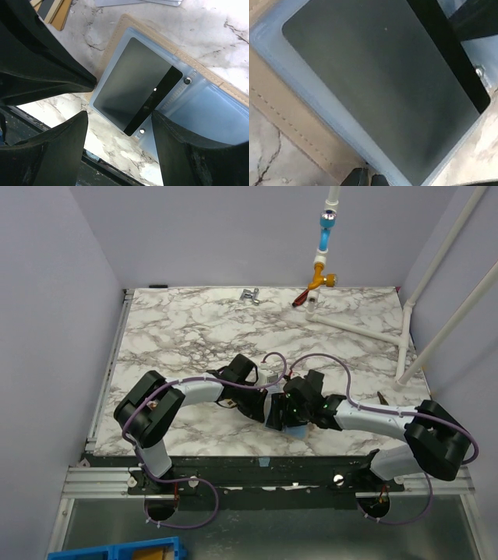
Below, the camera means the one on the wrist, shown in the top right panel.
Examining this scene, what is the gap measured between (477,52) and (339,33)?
7.2cm

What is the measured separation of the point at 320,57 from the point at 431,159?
69 mm

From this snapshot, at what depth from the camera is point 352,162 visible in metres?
0.151

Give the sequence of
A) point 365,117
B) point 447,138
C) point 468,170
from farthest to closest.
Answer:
point 468,170, point 447,138, point 365,117

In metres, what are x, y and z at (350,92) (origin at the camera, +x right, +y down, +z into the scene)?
(-0.008, 0.000, 0.136)

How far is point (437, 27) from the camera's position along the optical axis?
0.151m

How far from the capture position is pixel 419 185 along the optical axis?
0.529 ft

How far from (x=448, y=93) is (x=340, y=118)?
5.1 cm

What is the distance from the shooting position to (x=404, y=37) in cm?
14.4

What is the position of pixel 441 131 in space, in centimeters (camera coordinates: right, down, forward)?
(3.0, 1.7, 16.2)

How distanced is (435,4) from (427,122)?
4.7 cm

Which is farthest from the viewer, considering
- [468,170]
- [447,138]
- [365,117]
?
[468,170]

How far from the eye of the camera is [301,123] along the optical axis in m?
0.136

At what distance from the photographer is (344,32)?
0.132m

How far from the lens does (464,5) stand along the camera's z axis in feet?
0.470

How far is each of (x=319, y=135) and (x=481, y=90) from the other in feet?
0.253

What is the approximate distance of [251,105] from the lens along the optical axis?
12.6 cm

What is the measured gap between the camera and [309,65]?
127 mm

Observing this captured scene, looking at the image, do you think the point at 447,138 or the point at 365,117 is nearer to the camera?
the point at 365,117

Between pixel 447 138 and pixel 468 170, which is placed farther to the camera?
pixel 468 170

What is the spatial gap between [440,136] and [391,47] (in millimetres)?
48

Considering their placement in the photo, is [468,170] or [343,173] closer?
[343,173]

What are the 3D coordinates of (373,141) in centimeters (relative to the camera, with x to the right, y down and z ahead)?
(0.0, 1.9, 14.4)
